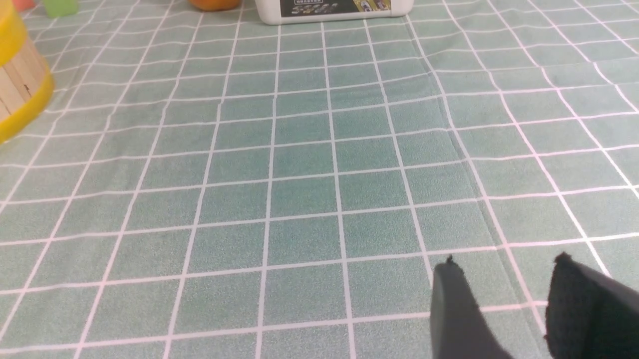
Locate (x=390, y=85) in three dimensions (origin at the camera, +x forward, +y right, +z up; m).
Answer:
(0.391, 0.053, 0.088)

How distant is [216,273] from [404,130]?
173 mm

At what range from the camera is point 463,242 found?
258mm

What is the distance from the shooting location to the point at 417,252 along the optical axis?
0.255m

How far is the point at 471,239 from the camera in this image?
25.9 cm

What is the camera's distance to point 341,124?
0.356m

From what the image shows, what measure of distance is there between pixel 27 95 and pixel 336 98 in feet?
0.845

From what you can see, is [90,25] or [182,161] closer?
[182,161]

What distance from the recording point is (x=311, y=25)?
499 mm

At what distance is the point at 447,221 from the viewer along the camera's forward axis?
271 millimetres

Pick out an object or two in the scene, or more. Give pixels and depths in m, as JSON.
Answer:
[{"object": "basket", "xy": [17, 89], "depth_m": 0.368}]

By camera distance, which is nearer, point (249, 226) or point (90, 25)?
point (249, 226)

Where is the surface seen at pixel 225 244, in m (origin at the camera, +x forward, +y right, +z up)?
(0.274, -0.062, -0.034)

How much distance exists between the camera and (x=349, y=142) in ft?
1.107

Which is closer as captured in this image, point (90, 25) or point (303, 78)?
point (303, 78)

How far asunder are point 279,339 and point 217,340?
0.102 ft

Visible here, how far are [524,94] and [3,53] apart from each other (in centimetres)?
40.5

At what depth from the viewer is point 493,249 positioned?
0.252 metres
